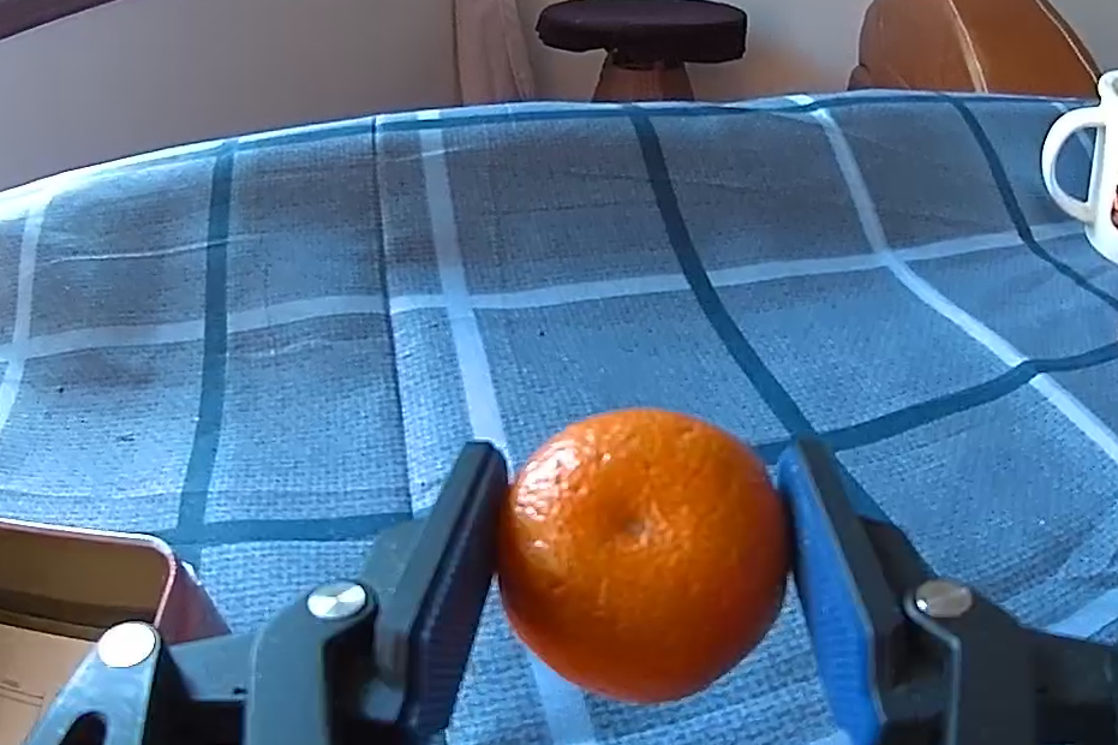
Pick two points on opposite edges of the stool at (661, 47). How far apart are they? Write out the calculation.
True size ≈ 54.0 cm
Opposite edges: (550, 47), (745, 47)
Size in pixels = 745 − 550 = 195 px
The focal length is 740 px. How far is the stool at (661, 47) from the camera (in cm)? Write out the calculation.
Distance = focal length × true size / size in pixels = 740 × 54.0 / 195 = 204.9 cm
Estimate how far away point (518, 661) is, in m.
0.164
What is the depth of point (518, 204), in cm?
32.9
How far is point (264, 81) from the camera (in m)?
1.425
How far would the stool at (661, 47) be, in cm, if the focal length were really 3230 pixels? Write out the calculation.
Distance = focal length × true size / size in pixels = 3230 × 54.0 / 195 = 894.5 cm
